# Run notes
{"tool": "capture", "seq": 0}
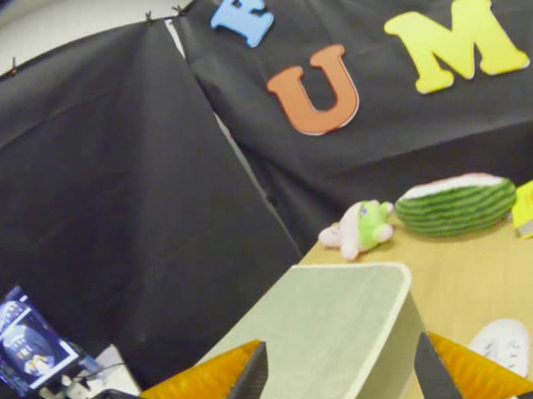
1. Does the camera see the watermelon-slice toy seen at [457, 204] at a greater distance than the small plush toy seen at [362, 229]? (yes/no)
No.
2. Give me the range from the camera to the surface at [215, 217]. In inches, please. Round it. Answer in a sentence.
It's roughly 44 in from the lens.
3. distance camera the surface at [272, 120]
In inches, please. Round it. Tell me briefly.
About 40 in from the camera.
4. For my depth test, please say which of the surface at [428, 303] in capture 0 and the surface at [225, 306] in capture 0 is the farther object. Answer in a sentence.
It would be the surface at [225, 306] in capture 0.
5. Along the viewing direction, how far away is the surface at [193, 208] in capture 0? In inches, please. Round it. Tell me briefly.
Looks like 43 in.
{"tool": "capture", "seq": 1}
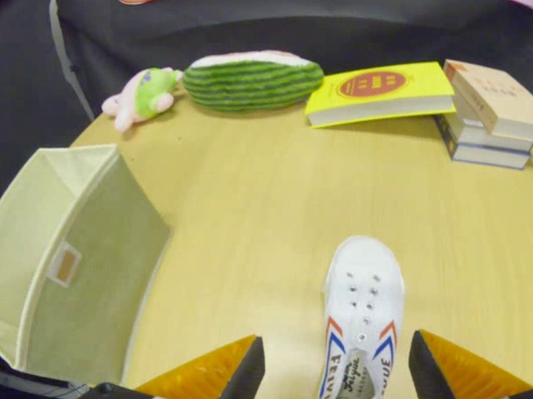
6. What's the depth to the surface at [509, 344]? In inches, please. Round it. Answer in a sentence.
The surface at [509, 344] sits about 8 in away.
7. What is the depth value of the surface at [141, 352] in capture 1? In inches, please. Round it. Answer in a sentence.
It's roughly 12 in from the lens.
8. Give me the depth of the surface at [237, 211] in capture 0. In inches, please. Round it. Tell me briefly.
Close to 46 in.
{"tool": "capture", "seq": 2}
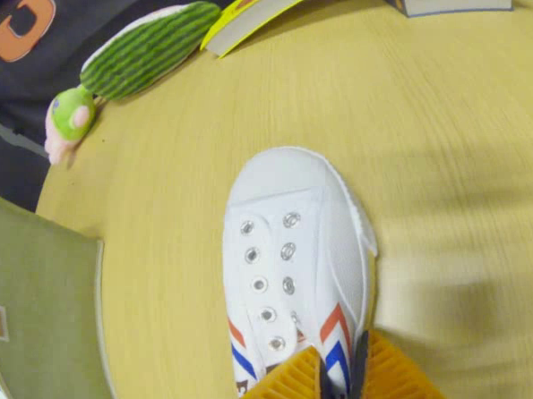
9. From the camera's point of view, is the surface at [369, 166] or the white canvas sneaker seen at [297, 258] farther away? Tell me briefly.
Probably the surface at [369, 166].
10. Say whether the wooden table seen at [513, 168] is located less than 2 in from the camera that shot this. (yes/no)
No.
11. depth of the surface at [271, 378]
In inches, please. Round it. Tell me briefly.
4 in.
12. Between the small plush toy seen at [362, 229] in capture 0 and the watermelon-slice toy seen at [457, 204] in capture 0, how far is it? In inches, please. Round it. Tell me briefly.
Around 10 in, point to point.
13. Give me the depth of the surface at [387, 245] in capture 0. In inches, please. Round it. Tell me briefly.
Looks like 28 in.
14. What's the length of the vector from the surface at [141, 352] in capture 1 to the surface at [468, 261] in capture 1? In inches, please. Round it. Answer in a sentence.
I get 18 in.
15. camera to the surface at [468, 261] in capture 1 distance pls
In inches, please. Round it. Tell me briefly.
Depth: 12 in.
